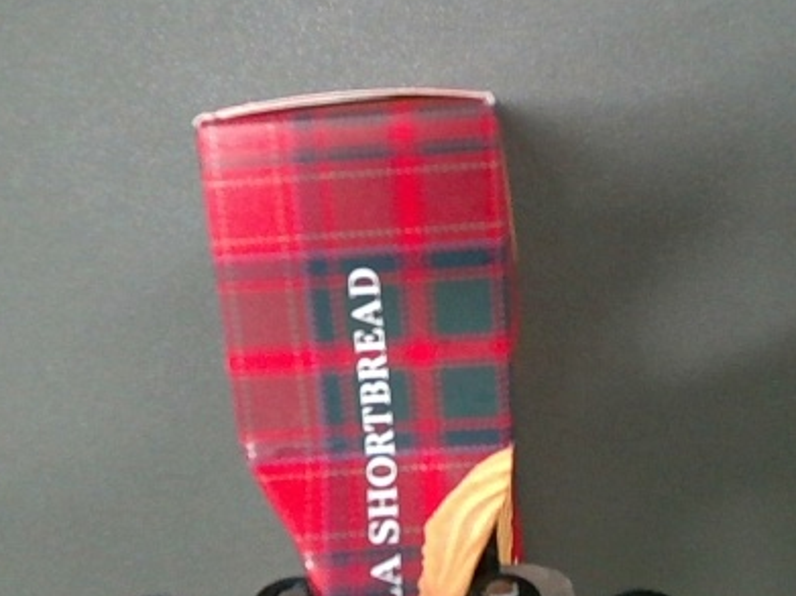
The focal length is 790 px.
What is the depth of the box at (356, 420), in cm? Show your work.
Real size ≈ 3.7 cm
Opposite edges: (239, 434), (508, 402)
Size in pixels = √((508 - 239)² + (434 - 402)²) = 271 px
Distance from the camera = focal length × real size / size in pixels = 790 × 3.7 / 271 = 10.8 cm
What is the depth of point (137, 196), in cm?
21.3
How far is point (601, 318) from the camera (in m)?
0.207
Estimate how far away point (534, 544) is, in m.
0.220
